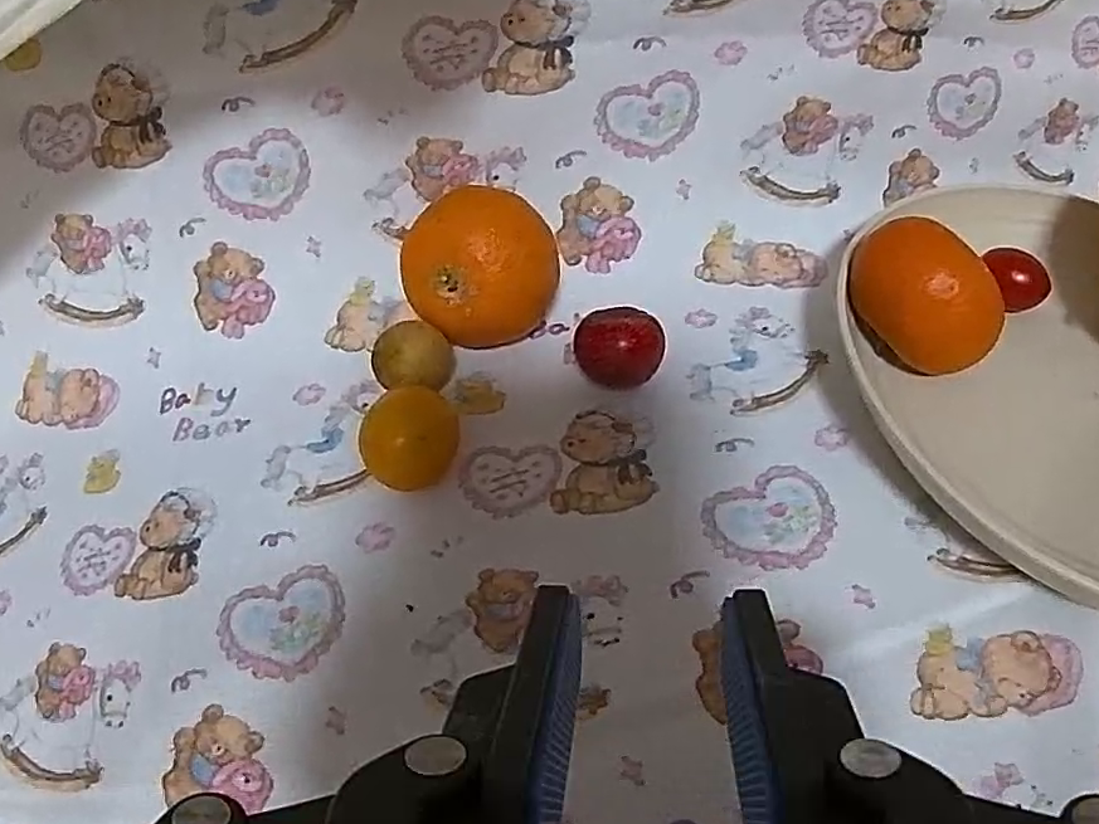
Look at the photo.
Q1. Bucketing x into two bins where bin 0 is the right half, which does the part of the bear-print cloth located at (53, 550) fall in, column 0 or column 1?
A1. column 1

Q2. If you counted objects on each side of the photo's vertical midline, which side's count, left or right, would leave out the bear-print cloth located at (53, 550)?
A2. right

